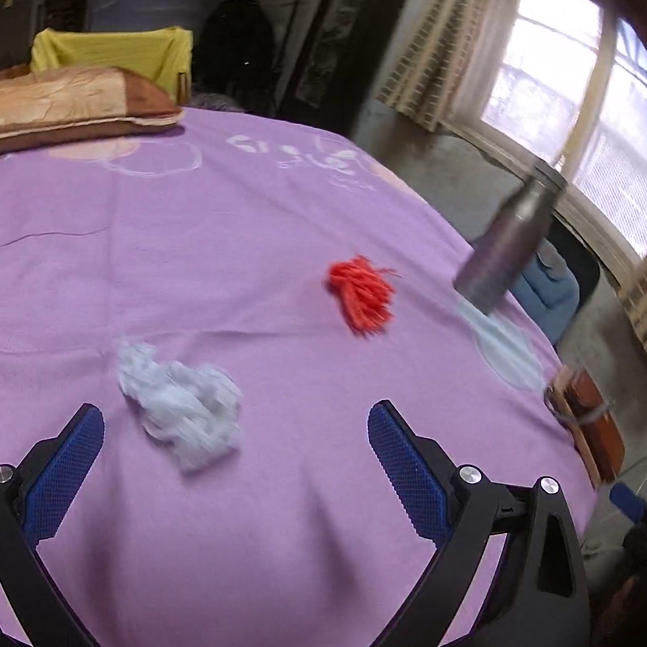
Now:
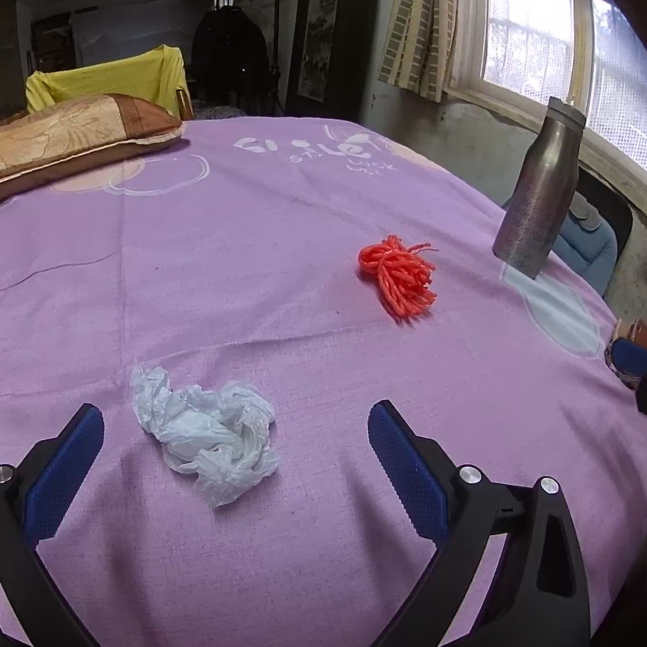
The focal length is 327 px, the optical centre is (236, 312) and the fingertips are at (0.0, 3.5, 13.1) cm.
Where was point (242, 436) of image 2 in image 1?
[213, 412]
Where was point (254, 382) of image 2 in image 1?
[224, 367]
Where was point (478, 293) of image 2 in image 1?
[432, 319]
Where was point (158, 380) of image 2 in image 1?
[149, 354]
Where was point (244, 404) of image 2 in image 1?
[217, 384]
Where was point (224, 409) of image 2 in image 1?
[201, 387]
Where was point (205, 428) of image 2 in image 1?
[185, 401]
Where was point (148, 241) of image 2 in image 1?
[138, 222]
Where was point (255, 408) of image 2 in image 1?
[226, 389]
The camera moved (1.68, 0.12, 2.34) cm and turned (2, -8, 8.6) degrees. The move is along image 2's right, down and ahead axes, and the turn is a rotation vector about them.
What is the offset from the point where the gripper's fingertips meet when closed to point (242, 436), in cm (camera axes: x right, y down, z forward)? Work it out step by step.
In image 1: (213, 412)
Lens distortion: small
Corrected for the turn = (213, 412) rotated by (-2, 8, -8.6) degrees = (275, 424)
Disparity in x = 275 − 242 = 33 px
Pixels from centre = 275 − 236 = 39 px
Depth = (focal length × move right − pixels from centre × move ahead) / disparity = (327 × 1.68 − 39 × 2.34) / 33 = (549.36 − 91.26) / 33 = 458.1 / 33 = 13.9 cm
Right of the camera ≈ 0.3 cm
Down from the camera ≈ 5.6 cm
Offset = (right, down, depth) − fingertips = (0.3, 5.6, 13.9) − (0.0, 3.5, 13.1) = (0.3, 2.1, 0.8) cm
Would closing now pinch that exact spot? no
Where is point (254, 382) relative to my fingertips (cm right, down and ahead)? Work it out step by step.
In image 1: (224, 367)
Lens distortion: small
Corrected for the turn = (224, 367) rotated by (-2, 8, -8.6) degrees = (279, 377)
Disparity in x = 279 − 254 = 25 px
Pixels from centre = 279 − 236 = 43 px
Depth = (focal length × move right − pixels from centre × move ahead) / disparity = (327 × 1.68 − 43 × 2.34) / 25 = (549.36 − 100.62) / 25 = 448.74 / 25 = 17.9 cm
Right of the camera = (x − centre x) × depth / focal length = (254 − 236) × 17.9 / 327 = 1.0 cm
Down from the camera = (y − centre y) × depth / focal length = (382 − 312) × 17.9 / 327 = 3.8 cm
Offset = (right, down, depth) − fingertips = (1.0, 3.8, 17.9) − (0.0, 3.5, 13.1) = (1.0, 0.3, 4.8) cm
Would closing now pinch that exact spot? no
